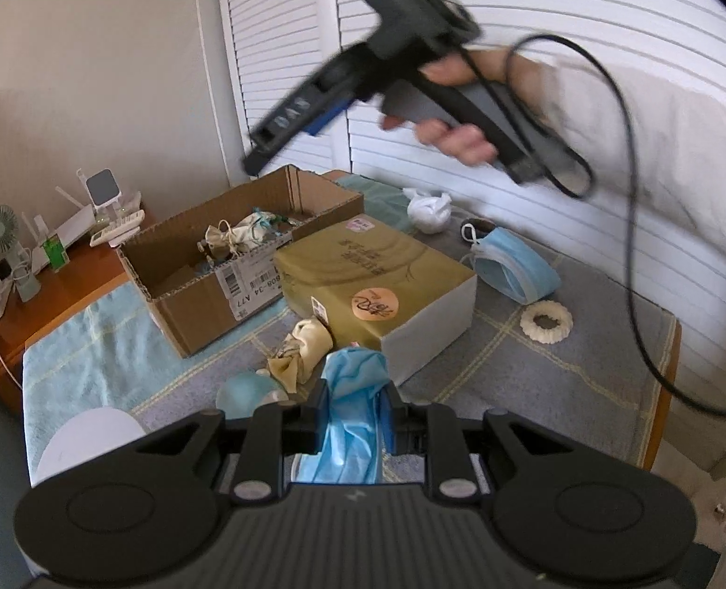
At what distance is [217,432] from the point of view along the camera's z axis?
0.263ft

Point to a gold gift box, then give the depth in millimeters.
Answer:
[373,285], 234 millimeters

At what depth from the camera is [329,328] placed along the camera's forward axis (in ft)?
0.835

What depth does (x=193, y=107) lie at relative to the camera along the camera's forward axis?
0.777 meters

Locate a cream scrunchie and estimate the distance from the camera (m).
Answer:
(547, 322), 0.271 m

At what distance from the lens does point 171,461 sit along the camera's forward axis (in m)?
0.061

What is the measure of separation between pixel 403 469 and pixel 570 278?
10.21 inches

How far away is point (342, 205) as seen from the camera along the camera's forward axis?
12.61 inches

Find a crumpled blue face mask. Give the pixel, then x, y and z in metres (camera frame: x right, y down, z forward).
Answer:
(352, 421), at (-0.004, 0.048, 0.126)

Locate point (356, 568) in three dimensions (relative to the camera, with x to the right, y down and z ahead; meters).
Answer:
(-0.001, 0.040, 0.040)

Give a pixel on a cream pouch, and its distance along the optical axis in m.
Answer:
(303, 353), 0.239 m

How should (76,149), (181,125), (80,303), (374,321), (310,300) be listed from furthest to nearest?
(181,125) > (76,149) > (80,303) > (310,300) > (374,321)

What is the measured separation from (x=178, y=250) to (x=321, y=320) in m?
0.205

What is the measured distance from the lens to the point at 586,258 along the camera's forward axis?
0.344 metres

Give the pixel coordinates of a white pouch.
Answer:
[427,208]

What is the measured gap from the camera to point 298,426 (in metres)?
0.098

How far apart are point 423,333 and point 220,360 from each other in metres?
0.166

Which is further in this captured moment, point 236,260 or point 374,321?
point 236,260

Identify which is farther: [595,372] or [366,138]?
[366,138]

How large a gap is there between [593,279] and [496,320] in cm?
14.0

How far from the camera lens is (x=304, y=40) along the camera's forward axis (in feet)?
1.732

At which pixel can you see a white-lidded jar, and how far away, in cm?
(87,439), 13.8 cm

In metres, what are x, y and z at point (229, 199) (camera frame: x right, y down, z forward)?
(-0.153, -0.110, 0.372)
